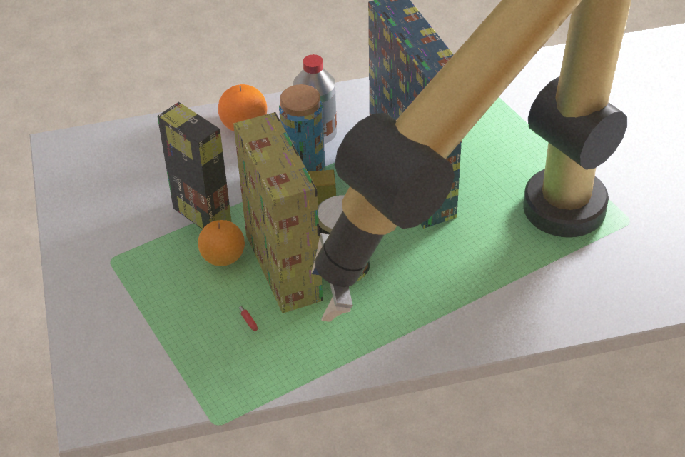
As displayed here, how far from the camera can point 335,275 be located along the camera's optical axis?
4.885 feet

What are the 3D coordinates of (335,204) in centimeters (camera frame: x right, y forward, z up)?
(-0.9, 170.7, 3.3)

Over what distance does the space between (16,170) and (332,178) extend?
1.37 metres

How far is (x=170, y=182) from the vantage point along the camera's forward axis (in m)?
1.82

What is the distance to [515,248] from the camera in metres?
1.79

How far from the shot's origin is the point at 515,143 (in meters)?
1.95

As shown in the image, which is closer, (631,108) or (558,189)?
(558,189)

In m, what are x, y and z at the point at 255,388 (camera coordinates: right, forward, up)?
(-0.114, 1.632, -0.209)

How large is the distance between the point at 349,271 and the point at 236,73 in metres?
1.81

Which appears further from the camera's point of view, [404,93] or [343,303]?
[404,93]

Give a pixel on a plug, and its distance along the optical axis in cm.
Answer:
(248, 318), 170.1 cm

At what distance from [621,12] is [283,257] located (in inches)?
20.87

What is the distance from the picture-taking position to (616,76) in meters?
2.05

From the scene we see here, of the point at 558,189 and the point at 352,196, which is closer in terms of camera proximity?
the point at 352,196

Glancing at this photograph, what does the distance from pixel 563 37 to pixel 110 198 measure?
1739 mm

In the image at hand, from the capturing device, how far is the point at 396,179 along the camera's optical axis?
1.35m

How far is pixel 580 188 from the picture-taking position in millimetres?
1766

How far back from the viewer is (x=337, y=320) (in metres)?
1.71
